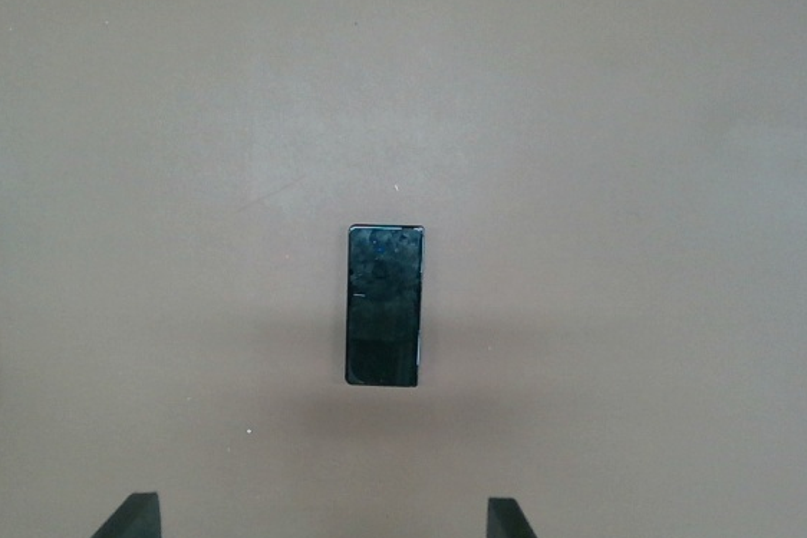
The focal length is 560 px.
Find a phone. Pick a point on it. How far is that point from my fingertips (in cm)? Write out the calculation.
Where the fingertips would meet: at (328, 509), depth: about 16.4 cm
Phone: at (385, 251), depth: about 53.0 cm
Ahead = object depth - fingertip depth = 53.0 - 16.4 = 36.6 cm
Right of the fingertips: about 3.0 cm
Down from the fingertips: about -11.3 cm
Distance = sqrt(ahead^2 + right^2 + down^2) = sqrt(36.6^2 + 3.0^2 + (-11.3)^2) = 38.4 cm
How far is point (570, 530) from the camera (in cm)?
57.7
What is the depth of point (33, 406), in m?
0.57
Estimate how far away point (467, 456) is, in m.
0.57
